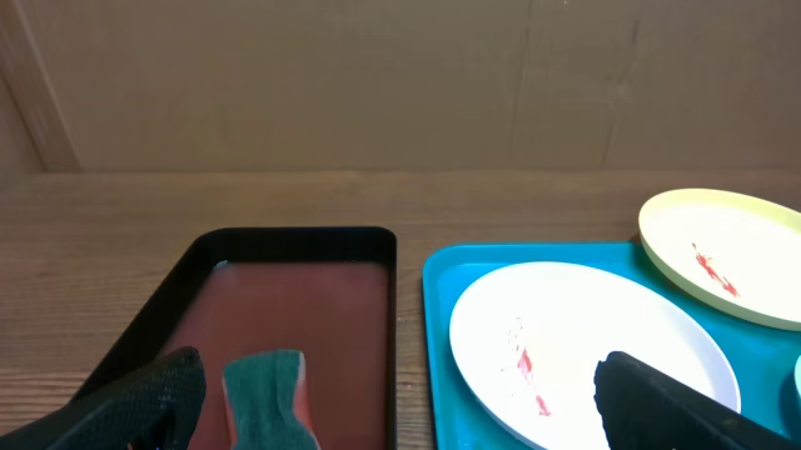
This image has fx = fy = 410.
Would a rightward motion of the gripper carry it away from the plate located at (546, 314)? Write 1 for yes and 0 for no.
0
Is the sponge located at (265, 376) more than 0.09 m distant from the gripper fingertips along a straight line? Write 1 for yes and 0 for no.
1
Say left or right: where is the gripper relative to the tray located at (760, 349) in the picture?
Left
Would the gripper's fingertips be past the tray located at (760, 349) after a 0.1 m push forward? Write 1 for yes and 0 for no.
0
